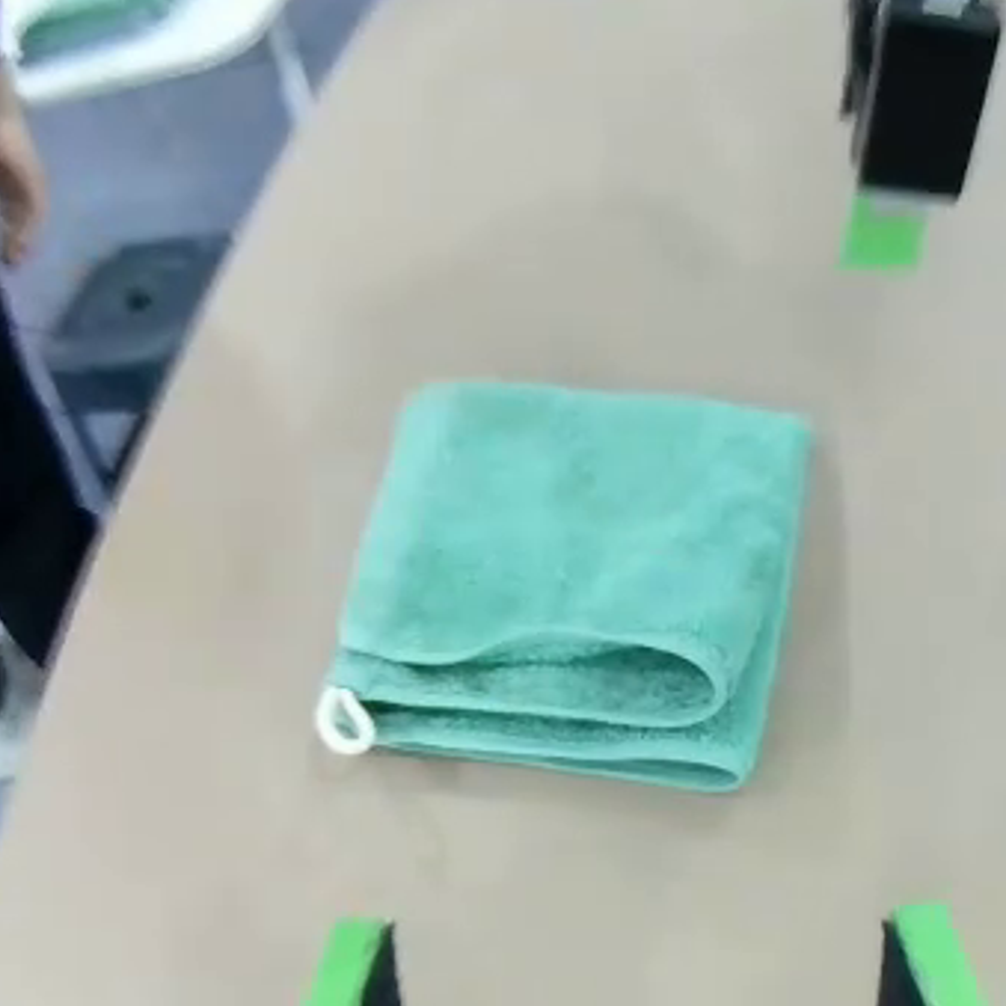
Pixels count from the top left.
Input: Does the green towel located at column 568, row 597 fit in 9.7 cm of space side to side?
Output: no
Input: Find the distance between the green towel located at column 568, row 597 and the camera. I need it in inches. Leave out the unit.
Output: 16.8
